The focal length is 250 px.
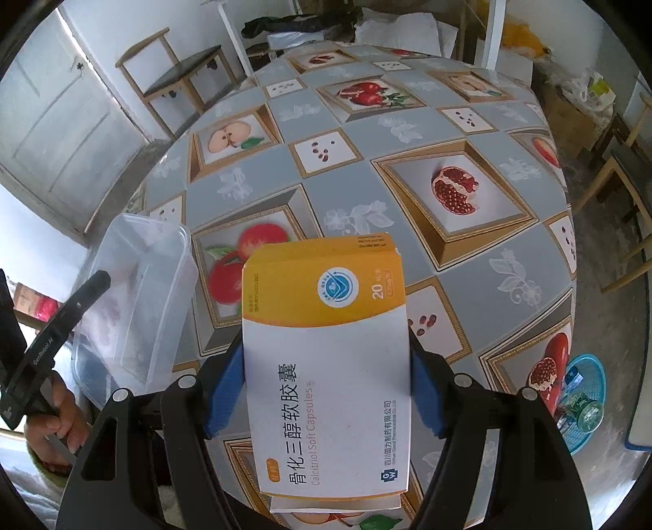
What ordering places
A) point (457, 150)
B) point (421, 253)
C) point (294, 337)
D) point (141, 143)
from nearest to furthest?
point (294, 337), point (421, 253), point (457, 150), point (141, 143)

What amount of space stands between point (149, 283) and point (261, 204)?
148mm

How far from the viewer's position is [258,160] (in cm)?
26.3

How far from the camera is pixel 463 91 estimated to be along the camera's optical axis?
11.13 inches

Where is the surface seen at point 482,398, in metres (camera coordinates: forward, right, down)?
(0.067, 0.057, 0.046)

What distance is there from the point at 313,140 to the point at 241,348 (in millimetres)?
244

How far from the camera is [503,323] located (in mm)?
154

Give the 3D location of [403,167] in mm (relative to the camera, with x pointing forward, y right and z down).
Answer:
(229, 81, -101)

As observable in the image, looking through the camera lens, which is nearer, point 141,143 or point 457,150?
point 457,150

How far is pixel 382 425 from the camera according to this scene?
0.094 m

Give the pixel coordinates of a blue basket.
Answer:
[590,367]

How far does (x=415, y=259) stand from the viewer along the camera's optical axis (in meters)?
0.189

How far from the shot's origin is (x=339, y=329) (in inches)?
4.21

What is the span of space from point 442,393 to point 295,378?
0.062 metres

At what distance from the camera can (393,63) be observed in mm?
346

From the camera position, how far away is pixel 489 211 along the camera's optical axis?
0.194 metres

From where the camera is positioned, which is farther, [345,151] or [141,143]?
[141,143]

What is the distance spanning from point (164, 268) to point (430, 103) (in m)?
0.394

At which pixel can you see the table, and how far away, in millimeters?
[407, 122], 257 millimeters
